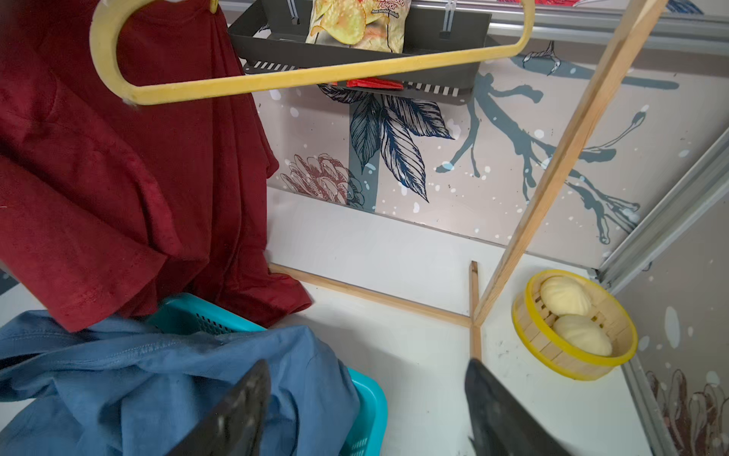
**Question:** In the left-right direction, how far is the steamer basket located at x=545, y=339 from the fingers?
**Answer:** 28.9 centimeters right

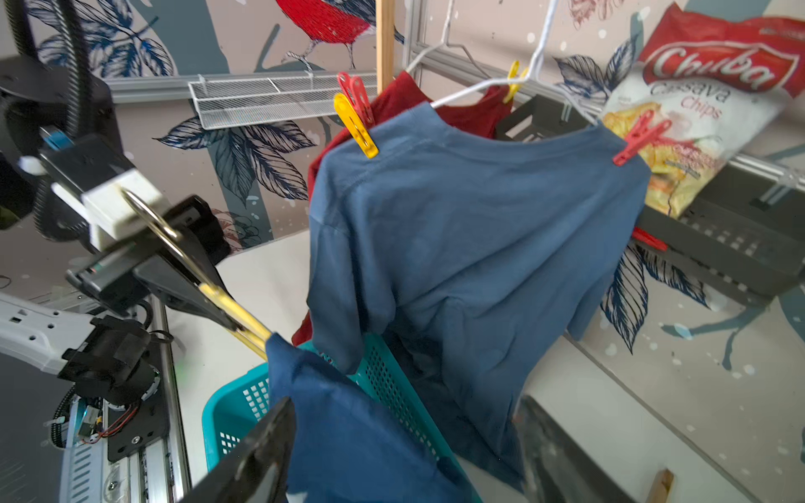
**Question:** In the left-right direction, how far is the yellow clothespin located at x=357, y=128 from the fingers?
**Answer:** 4.5 centimeters left

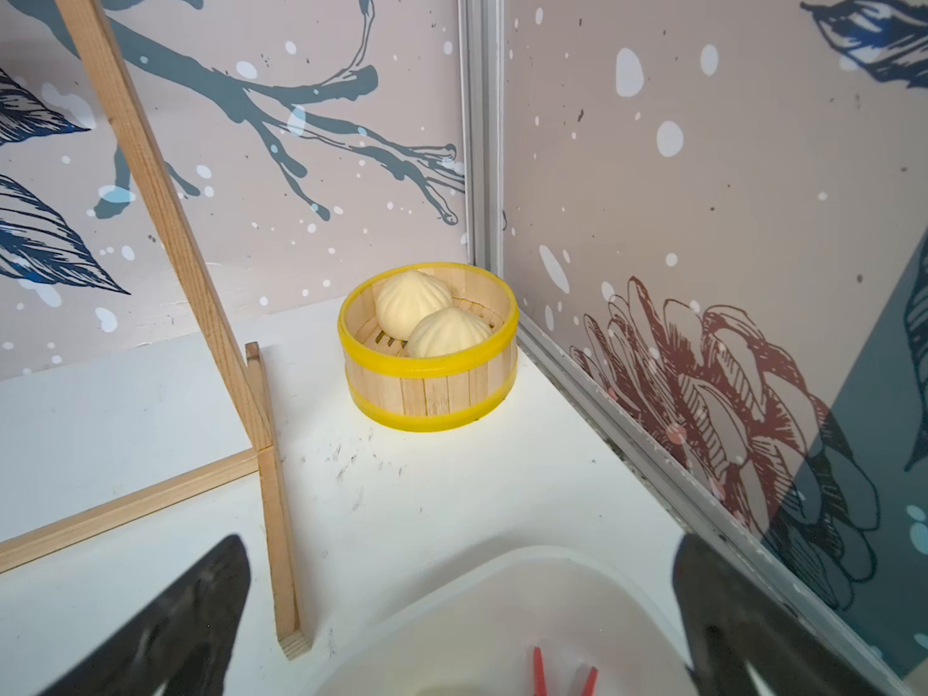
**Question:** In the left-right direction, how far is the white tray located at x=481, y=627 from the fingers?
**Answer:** 1.0 centimeters right

